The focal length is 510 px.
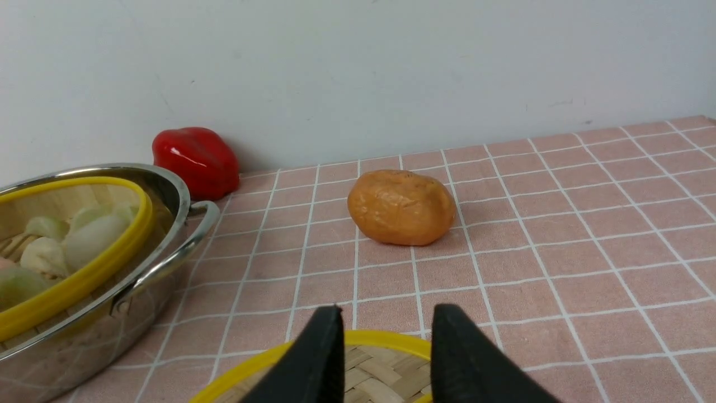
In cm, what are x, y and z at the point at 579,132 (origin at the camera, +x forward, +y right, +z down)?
(51.3, 21.2, -7.8)

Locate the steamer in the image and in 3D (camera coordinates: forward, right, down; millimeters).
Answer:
(84,274), at (304, -169, 38)

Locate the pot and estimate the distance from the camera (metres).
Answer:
(170, 196), 0.390 metres

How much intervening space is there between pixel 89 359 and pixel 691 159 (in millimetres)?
481

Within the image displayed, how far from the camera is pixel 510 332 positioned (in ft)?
1.031

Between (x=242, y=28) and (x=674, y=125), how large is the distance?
421 millimetres

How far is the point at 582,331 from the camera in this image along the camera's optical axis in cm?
30.3

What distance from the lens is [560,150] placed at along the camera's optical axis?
0.491 meters

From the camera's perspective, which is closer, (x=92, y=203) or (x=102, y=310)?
(x=102, y=310)

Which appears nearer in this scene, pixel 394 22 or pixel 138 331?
pixel 138 331

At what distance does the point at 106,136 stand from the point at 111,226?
0.242m

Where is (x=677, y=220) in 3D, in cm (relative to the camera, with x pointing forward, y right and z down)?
(36.9, 22.3, 0.7)

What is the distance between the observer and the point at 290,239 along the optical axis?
1.484ft

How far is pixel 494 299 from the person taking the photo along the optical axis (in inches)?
13.40

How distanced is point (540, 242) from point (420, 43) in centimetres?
22.6

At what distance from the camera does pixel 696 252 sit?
1.108 feet

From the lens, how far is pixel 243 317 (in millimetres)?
376

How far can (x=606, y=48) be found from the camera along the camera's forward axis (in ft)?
1.575

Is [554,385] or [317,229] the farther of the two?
[317,229]
